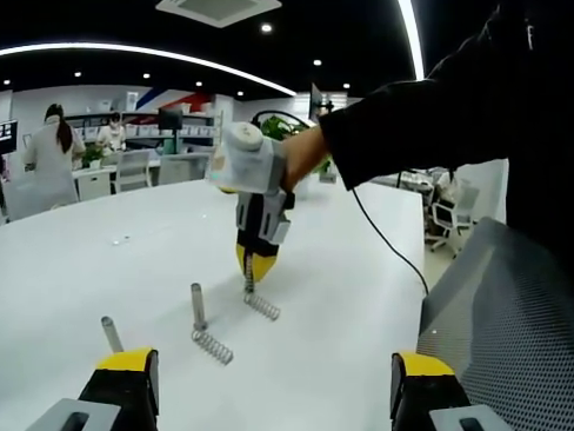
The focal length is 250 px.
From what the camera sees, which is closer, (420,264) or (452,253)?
(420,264)

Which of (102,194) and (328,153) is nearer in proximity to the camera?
(328,153)

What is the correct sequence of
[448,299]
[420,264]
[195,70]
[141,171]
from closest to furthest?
[448,299] → [420,264] → [141,171] → [195,70]

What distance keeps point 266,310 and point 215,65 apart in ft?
16.238

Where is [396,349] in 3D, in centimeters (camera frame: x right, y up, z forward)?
(13.1, -15.3, 24.0)

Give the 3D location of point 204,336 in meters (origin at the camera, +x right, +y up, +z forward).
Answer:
(-0.092, -0.133, 0.243)

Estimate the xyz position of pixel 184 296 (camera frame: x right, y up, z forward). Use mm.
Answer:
(-144, -110, 313)

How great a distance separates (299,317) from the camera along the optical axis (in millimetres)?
295

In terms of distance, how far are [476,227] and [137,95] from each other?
6.093m

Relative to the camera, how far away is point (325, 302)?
0.332 meters

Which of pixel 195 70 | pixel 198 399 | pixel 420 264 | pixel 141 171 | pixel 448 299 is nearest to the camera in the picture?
pixel 198 399

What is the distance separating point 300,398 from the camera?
0.176m

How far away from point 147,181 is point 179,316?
3.053m

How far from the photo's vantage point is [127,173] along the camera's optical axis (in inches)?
100.25

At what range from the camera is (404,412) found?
5.7 cm

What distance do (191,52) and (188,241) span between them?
465.5 centimetres

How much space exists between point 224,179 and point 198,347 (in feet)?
0.591

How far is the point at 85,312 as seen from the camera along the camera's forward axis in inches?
9.08

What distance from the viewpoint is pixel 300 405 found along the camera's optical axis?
0.169 m

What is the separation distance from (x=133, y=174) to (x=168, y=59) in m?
3.284

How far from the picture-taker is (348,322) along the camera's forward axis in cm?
29.1

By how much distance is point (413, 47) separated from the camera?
94.59 inches
